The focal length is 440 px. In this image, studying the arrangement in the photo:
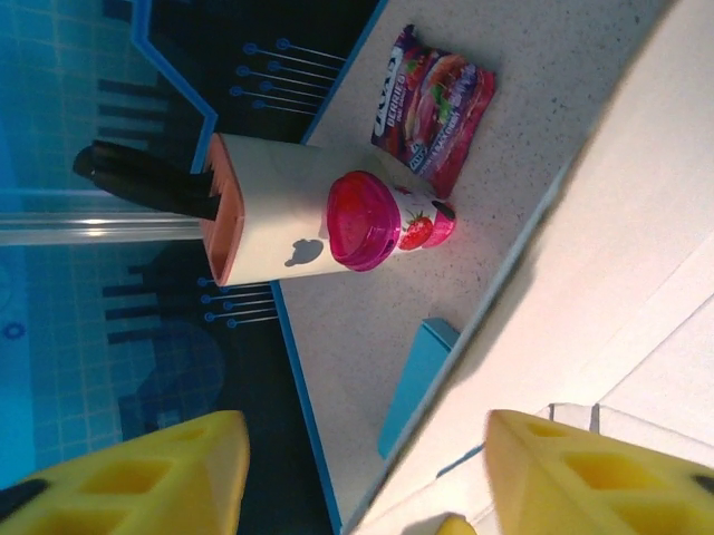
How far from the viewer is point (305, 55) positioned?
0.60m

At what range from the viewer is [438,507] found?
17.8 centimetres

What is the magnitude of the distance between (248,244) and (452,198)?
0.21 m

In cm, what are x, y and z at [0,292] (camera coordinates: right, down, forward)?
(-56.2, 3.2, 67.9)

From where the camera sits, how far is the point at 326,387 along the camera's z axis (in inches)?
28.39

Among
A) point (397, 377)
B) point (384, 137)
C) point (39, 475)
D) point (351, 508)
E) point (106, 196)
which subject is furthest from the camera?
point (106, 196)

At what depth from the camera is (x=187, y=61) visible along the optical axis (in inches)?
21.85

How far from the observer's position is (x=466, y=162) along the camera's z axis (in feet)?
1.42

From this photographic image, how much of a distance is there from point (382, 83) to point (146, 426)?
625 millimetres

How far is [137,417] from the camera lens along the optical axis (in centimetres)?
69.4

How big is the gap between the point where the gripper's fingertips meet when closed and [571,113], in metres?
0.34

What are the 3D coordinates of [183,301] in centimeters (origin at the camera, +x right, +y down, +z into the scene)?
(-32.6, 5.5, 81.1)

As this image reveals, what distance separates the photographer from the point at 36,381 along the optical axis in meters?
0.65

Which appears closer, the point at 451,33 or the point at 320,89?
the point at 451,33

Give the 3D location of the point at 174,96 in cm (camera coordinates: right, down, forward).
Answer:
(-25.5, -24.4, 60.1)

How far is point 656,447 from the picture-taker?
0.30 meters

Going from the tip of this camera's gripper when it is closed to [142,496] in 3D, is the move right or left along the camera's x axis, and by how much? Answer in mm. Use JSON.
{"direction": "left", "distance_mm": 32}

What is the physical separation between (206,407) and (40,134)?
0.48m

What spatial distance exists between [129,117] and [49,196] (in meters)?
0.23

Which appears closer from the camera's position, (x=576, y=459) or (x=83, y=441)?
(x=576, y=459)

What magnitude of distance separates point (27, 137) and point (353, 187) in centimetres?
49.5

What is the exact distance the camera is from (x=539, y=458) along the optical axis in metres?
0.07

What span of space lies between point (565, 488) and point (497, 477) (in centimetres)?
3.0

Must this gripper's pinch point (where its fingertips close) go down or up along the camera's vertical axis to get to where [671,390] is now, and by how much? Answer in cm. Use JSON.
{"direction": "down", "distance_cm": 4.5}

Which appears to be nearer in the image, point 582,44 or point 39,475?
point 39,475

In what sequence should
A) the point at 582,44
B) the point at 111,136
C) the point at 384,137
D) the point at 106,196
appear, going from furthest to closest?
the point at 106,196, the point at 111,136, the point at 384,137, the point at 582,44

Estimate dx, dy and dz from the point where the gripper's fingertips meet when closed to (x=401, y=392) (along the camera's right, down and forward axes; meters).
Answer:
(0.047, 0.104, 0.408)
